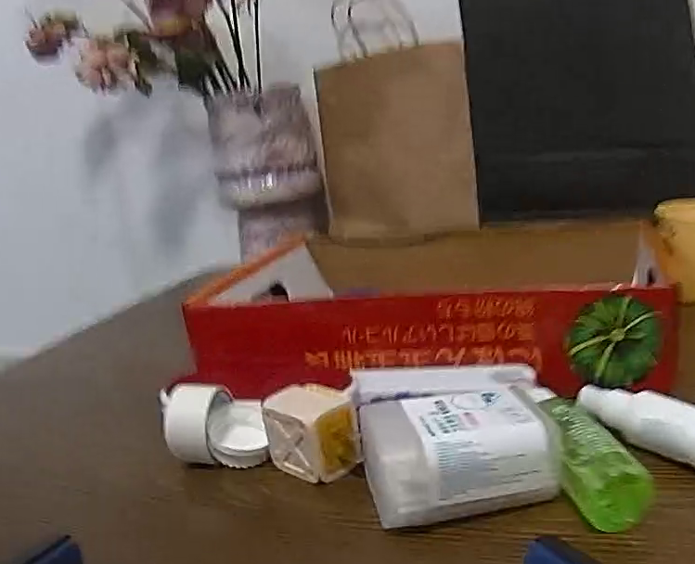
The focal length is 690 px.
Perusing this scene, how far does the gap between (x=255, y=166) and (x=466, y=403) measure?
0.578m

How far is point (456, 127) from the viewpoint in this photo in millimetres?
779

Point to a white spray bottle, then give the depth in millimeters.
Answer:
[662, 427], 311 millimeters

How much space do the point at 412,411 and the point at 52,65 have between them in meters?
1.026

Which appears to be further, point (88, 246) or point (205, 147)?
point (88, 246)

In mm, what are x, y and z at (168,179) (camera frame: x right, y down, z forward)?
(-275, -164, 1046)

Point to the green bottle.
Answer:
[602,475]

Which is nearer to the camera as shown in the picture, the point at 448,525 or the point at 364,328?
the point at 448,525

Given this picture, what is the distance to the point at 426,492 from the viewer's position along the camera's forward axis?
0.285 m

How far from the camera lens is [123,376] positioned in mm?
573

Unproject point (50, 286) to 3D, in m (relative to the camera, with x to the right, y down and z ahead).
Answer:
(-0.553, -0.003, 1.214)

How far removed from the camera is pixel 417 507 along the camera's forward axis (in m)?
0.287

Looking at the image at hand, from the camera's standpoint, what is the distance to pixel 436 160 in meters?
0.795

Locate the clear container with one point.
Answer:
[457, 451]

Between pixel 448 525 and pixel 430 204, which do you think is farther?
pixel 430 204

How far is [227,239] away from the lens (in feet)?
3.392

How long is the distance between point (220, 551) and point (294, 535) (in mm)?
36

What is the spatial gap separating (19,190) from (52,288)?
0.196 meters

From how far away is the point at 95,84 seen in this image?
0.783 meters

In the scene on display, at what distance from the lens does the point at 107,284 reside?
1.155 m
